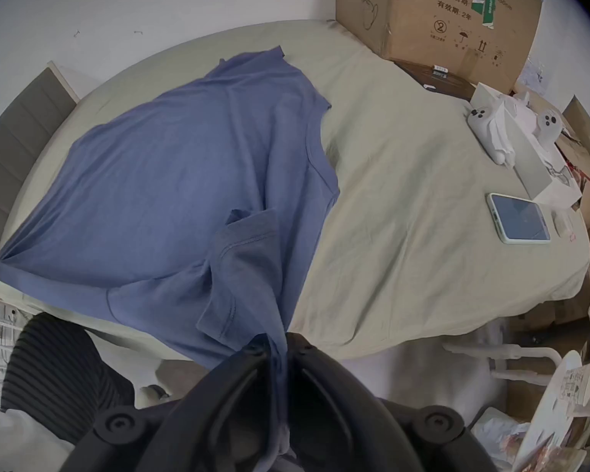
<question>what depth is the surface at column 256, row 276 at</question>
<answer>~152mm</answer>
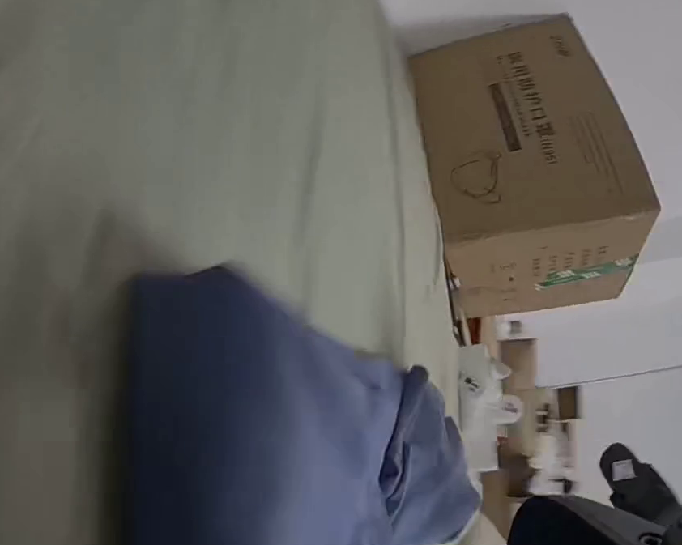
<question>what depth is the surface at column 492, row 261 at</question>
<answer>~1025mm</answer>
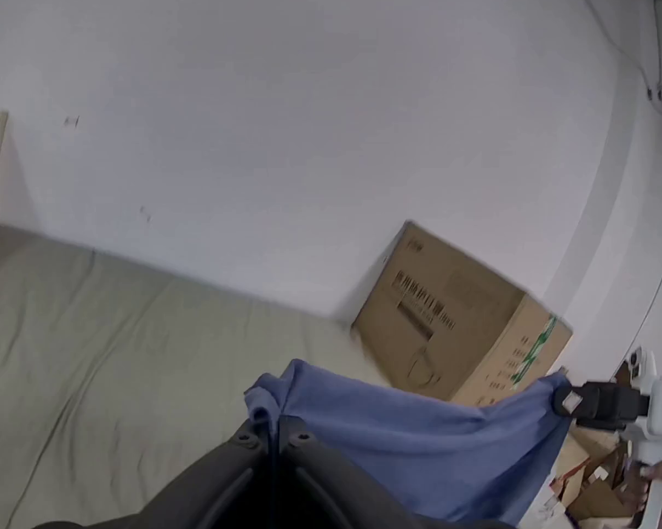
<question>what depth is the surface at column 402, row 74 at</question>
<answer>~1005mm</answer>
